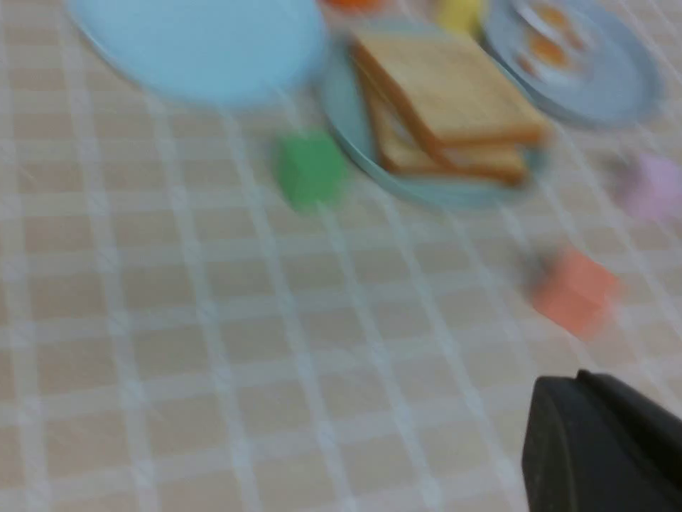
Tell me the distance between the camera and point [402, 155]. In millimetres, please.

460 mm

Measure point [55, 282] to point [418, 69], straight line. In millimetres, please.

291 mm

how far away is point [436, 292] from the camera in this shot
In millimetres, please.

425 mm

Identify the one closer to the camera: point [418, 69] or point [55, 282].

Point [55, 282]

Guess how far point [588, 412] is from the lens. In millimetres, please.

101 mm

How far is point [434, 269] from point [436, 292] (millimetres)?

19 mm

